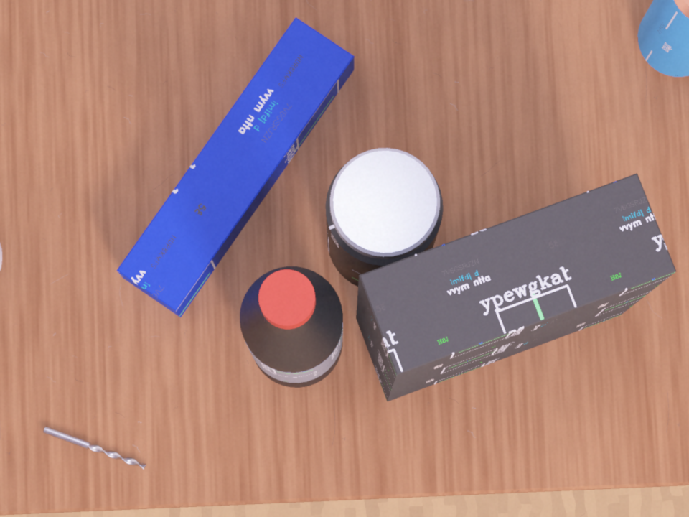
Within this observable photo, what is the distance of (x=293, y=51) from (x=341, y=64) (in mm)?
32

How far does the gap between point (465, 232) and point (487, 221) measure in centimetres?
1.6

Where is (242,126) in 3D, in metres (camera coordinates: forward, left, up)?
(1.216, 0.066, 0.084)

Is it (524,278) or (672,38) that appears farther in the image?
(672,38)

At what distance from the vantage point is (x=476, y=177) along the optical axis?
1.25 m

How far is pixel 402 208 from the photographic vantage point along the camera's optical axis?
109.9cm

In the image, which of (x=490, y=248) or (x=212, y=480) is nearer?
(x=490, y=248)

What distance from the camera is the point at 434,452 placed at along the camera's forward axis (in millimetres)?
1224

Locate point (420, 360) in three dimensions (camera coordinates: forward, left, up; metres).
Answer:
(1.024, -0.041, -0.055)

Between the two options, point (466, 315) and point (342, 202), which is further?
point (342, 202)

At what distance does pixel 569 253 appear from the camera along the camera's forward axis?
1033 mm

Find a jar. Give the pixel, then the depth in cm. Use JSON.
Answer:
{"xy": [381, 211], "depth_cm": 109.8}

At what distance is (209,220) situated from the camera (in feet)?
3.96

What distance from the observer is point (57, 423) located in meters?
1.23

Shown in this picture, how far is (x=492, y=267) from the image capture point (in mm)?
1031

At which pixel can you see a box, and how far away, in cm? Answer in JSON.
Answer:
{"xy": [511, 286], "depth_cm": 103.0}

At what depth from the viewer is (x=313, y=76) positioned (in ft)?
4.00

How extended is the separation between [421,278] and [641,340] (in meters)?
0.26

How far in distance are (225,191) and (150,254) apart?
62mm
